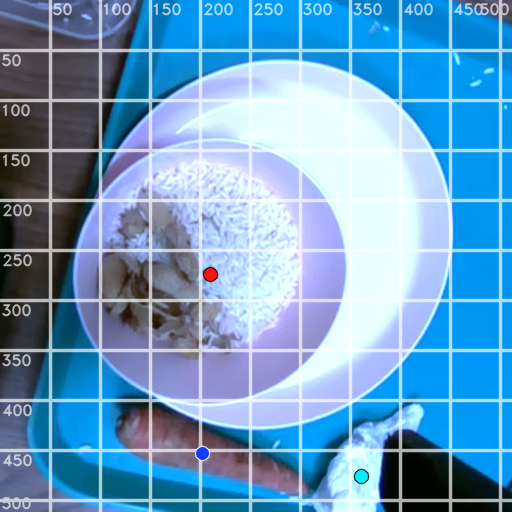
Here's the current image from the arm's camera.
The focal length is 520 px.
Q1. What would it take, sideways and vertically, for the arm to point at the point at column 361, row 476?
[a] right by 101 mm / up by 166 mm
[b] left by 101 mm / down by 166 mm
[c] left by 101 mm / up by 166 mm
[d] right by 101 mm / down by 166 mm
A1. d

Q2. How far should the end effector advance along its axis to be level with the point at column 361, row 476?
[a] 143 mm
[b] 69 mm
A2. a

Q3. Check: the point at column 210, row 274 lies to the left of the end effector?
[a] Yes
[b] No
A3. b

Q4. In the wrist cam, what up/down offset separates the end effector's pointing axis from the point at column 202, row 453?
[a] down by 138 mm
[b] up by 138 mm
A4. a

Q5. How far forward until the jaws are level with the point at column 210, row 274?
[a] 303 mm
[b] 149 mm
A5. b

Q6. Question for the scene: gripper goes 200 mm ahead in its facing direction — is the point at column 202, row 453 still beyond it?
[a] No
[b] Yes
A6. a

